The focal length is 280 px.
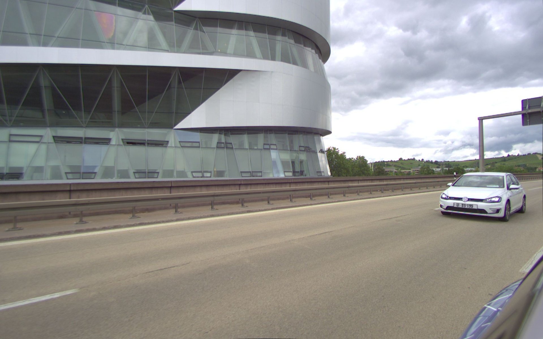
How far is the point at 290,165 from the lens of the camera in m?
38.3

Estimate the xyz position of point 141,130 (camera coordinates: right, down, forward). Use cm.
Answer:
(-1443, -390, 3208)

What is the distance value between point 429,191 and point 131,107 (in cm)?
2961

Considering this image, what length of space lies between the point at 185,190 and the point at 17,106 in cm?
2713

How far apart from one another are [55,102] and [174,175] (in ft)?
43.6

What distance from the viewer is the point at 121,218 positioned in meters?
8.10

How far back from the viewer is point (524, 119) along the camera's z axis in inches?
1195

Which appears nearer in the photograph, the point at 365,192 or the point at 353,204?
the point at 353,204

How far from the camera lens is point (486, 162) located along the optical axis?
107ft

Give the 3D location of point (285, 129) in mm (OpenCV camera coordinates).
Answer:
(2501, -5001, 39337)

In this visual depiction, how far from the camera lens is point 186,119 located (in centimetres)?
3401

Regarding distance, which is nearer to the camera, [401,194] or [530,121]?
[401,194]

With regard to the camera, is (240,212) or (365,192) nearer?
(240,212)

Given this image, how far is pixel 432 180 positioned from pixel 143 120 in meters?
29.5

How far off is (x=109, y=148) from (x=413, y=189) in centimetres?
2932

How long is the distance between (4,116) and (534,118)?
53265 millimetres

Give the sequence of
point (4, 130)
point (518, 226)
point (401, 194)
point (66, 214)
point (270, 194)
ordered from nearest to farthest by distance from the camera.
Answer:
point (518, 226) → point (66, 214) → point (270, 194) → point (401, 194) → point (4, 130)

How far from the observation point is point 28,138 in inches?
1084

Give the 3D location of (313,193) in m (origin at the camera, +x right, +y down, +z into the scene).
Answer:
(2.45, 1.39, 15.01)

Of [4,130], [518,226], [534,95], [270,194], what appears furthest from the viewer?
[534,95]

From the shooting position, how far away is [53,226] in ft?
23.1

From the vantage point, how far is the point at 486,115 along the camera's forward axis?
32.5 metres

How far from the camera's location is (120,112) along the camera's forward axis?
101 ft
